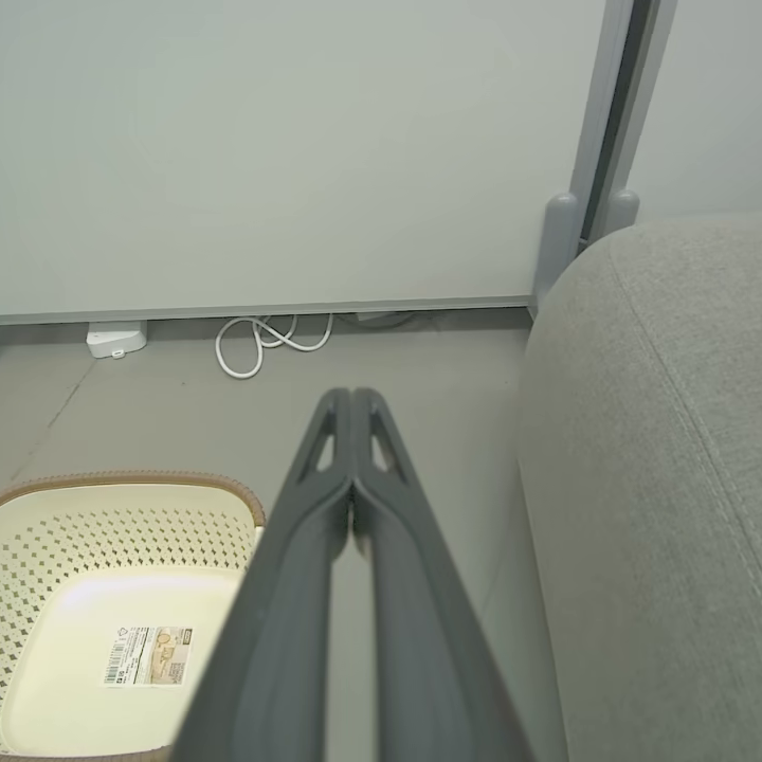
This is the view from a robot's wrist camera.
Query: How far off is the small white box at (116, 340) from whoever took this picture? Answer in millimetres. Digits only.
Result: 875
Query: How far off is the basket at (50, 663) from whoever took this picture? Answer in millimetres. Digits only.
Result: 510
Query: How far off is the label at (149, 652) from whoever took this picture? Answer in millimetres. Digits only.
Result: 513
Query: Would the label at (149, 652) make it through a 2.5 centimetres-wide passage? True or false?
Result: False.
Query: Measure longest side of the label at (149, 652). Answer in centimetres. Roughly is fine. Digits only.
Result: 8
